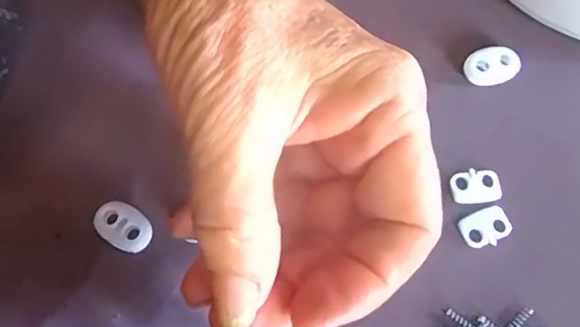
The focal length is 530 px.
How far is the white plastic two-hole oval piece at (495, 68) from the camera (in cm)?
22.0
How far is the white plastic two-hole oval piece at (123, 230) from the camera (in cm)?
19.8
